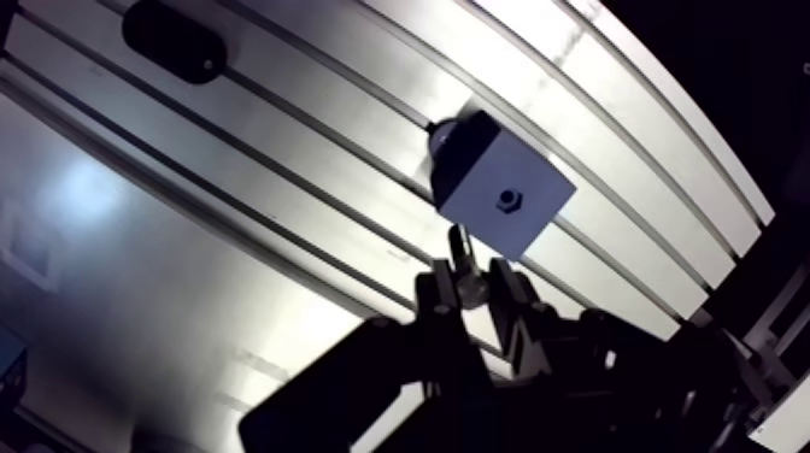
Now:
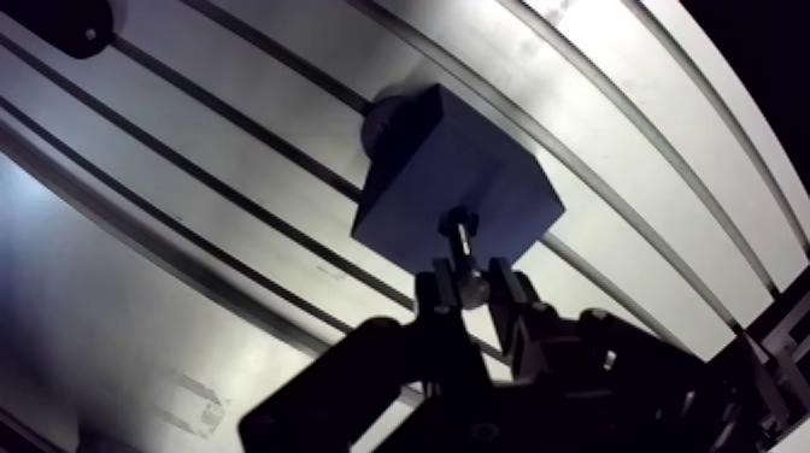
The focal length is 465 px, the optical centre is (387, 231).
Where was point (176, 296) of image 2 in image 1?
[264, 283]
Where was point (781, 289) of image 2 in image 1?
[741, 255]
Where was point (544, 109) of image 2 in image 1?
[553, 126]
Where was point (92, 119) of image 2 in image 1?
[197, 134]
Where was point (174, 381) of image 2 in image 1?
[249, 365]
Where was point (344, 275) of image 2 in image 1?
[409, 257]
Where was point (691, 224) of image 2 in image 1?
[662, 206]
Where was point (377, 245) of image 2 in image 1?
[454, 218]
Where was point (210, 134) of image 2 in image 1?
[307, 147]
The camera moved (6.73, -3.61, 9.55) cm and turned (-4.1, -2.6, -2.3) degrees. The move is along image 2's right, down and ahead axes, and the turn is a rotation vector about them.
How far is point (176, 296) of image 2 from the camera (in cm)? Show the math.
Same point in image 1: (264, 283)
Lens distortion: too large to triangulate
Depth by eye ≈ 32.9 cm
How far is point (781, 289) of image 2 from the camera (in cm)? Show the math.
Same point in image 1: (741, 255)
Lens distortion: too large to triangulate
Depth by eye ≈ 30.3 cm
